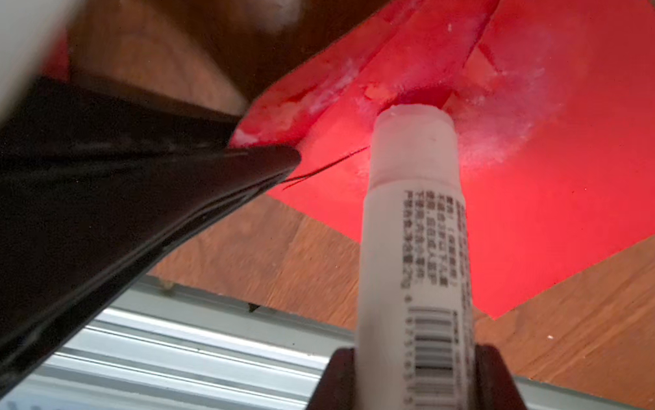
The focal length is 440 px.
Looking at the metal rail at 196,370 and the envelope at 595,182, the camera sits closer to the envelope.
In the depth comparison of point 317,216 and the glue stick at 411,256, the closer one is the glue stick at 411,256.
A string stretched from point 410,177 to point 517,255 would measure 0.078 m.
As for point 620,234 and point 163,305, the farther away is point 163,305.
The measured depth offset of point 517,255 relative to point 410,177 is 0.056 m.
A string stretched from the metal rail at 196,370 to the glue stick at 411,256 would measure 0.179 m.
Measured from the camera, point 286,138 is 0.122 m away.
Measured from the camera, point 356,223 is 0.148 m away.
